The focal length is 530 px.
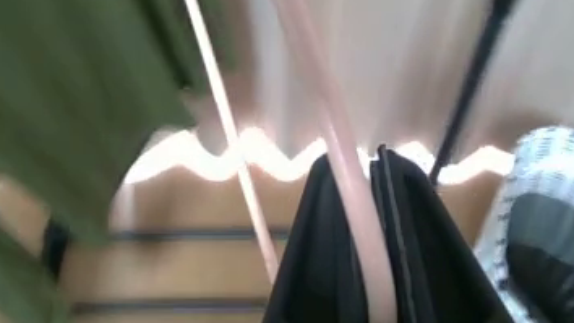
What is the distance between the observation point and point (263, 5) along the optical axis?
0.914m

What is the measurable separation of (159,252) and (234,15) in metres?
0.502

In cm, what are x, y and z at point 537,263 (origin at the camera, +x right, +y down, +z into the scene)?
(47.6, 19.3, 95.7)

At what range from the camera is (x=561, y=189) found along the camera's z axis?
2.732 feet

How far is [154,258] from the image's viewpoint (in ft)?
3.612

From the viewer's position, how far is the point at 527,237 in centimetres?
93.9

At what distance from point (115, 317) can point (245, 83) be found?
532 mm

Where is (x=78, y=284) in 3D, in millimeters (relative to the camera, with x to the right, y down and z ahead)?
(-419, 250, 1087)

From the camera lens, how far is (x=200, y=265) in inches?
42.95

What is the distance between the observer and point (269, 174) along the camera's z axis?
1192mm

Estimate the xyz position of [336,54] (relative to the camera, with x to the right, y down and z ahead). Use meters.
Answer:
(0.098, -0.204, 1.018)

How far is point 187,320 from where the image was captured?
1047 mm

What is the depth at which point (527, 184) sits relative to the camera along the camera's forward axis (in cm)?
82.9

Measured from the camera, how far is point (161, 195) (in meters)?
1.152
